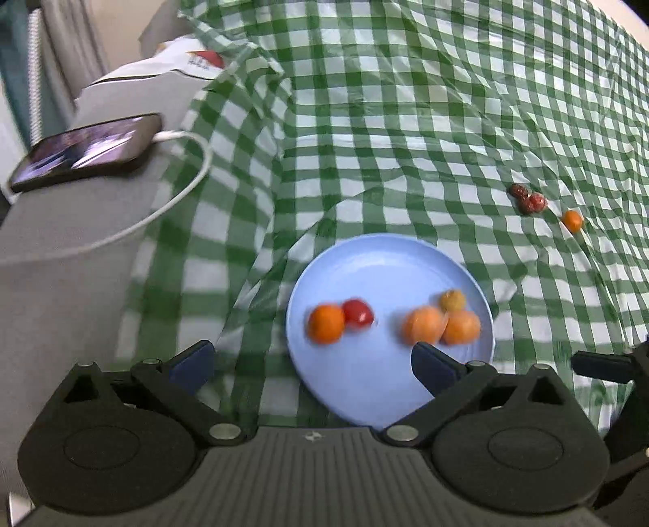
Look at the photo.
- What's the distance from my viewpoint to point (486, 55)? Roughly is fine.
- about 16 inches
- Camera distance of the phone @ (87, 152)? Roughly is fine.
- about 7 inches
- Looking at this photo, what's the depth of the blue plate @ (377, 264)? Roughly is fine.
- about 12 inches
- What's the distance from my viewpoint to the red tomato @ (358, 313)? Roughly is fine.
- about 10 inches
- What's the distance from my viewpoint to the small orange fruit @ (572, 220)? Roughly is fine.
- about 14 inches
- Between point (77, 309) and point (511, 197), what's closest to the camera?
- point (77, 309)
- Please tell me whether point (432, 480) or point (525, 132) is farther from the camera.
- point (525, 132)
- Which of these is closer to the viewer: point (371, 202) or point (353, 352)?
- point (353, 352)
